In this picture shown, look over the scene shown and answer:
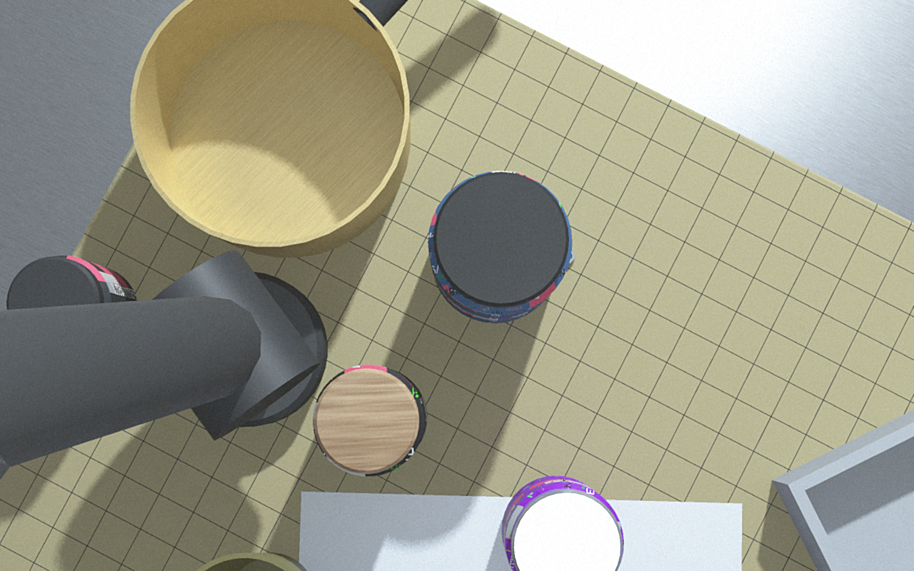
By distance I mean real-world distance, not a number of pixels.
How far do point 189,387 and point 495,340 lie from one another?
11.84 inches

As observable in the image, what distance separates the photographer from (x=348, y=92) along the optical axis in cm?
92.2

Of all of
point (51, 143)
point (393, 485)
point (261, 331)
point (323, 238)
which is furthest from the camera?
point (51, 143)

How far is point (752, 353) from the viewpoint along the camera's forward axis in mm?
913

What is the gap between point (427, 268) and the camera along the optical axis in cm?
91.7

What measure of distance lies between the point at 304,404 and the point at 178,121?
20.9cm

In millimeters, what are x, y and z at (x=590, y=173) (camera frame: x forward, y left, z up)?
(922, -90, 76)

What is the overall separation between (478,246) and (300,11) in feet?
0.755

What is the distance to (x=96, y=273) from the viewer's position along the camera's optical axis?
2.747ft

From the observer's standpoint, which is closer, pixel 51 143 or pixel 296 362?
pixel 296 362

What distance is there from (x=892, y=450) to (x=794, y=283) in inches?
5.01

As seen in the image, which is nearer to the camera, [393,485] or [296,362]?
[296,362]

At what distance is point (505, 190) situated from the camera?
78.9cm

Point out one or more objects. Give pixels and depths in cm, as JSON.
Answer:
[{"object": "jar", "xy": [499, 246], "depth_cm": 78.6}]

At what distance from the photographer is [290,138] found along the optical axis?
920mm

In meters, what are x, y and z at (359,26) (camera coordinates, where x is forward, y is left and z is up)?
(0.877, 0.063, 0.167)

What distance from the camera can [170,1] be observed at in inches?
70.84

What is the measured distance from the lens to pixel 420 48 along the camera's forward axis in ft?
3.047
